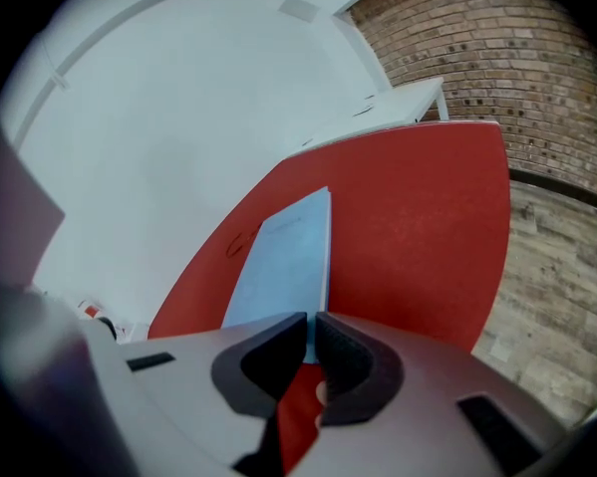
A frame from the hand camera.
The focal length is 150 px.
Give me the depth of pixel (191, 149).
a. 21.0 in
b. 57.3 in
c. 34.7 in

a. 21.0 in

Give me the depth of pixel (430, 273).
a. 3.4 in
b. 7.3 in
c. 1.5 in
d. 15.8 in

a. 3.4 in

Give me the depth of pixel (361, 177).
a. 8.3 in
b. 16.8 in

a. 8.3 in

Give me the depth of pixel (242, 163).
a. 12.5 in
b. 18.0 in
c. 37.1 in
d. 25.9 in

d. 25.9 in

Give me the depth of pixel (187, 213).
a. 13.2 in
b. 23.8 in

b. 23.8 in

Give me the depth of pixel (302, 172).
a. 33.5 in
b. 71.9 in
c. 15.6 in
d. 154.5 in

c. 15.6 in

Give me the depth of pixel (171, 195).
a. 4.0 in
b. 7.0 in
c. 21.6 in
d. 12.3 in

c. 21.6 in

What is the direct line distance between pixel (242, 163) and pixel (302, 172)?
a. 16.5 in
b. 24.1 in

a. 16.5 in

